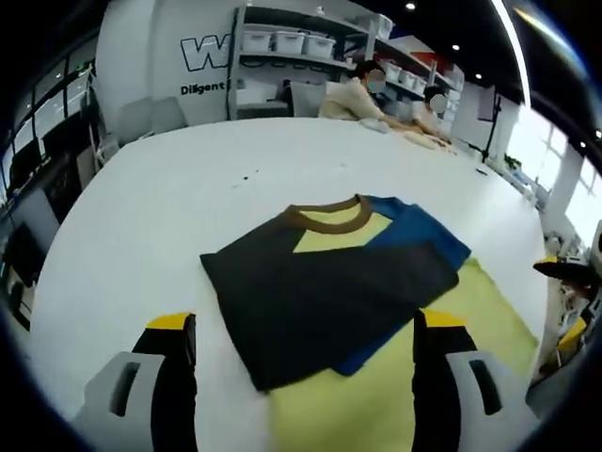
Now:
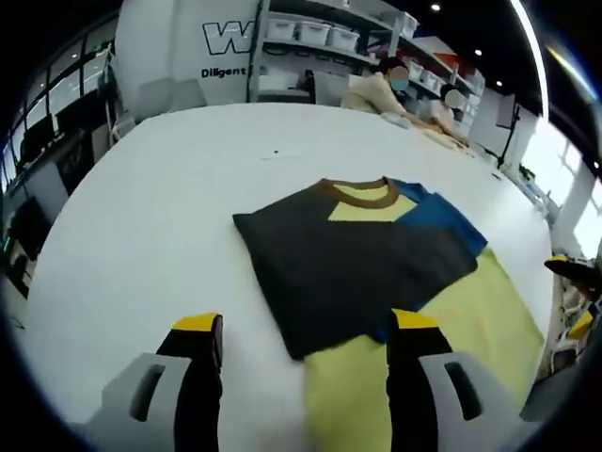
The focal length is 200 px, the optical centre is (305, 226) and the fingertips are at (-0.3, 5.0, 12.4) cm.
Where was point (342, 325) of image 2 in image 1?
[308, 357]
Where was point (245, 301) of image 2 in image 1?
[212, 338]
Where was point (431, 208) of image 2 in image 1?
[407, 223]
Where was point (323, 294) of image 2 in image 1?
[286, 330]
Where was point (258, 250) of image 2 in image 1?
[224, 290]
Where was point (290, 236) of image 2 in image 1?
[255, 274]
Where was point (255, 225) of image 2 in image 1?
[221, 265]
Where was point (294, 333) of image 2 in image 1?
[260, 366]
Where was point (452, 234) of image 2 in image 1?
[431, 249]
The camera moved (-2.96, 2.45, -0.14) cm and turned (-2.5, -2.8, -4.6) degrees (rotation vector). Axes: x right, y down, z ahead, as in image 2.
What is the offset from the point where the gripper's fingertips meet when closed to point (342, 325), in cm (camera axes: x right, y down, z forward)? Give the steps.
In image 1: (308, 357)
Lens distortion: too large to triangulate
Depth ~ 13.6 cm
Right of the camera ~ 2.8 cm
Down from the camera ~ 7.5 cm
From the fingertips = (right, down, depth) - fingertips = (2.8, 7.5, 13.6) - (-0.3, 5.0, 12.4) = (3.1, 2.5, 1.2) cm
Would closing now pinch that exact spot? no
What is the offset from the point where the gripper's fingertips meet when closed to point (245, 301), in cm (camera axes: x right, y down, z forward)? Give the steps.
In image 1: (212, 338)
Lens distortion: too large to triangulate
Depth ~ 14.6 cm
Right of the camera ~ -4.8 cm
Down from the camera ~ 6.0 cm
From the fingertips = (right, down, depth) - fingertips = (-4.8, 6.0, 14.6) - (-0.3, 5.0, 12.4) = (-4.5, 1.0, 2.2) cm
Would closing now pinch that exact spot? no
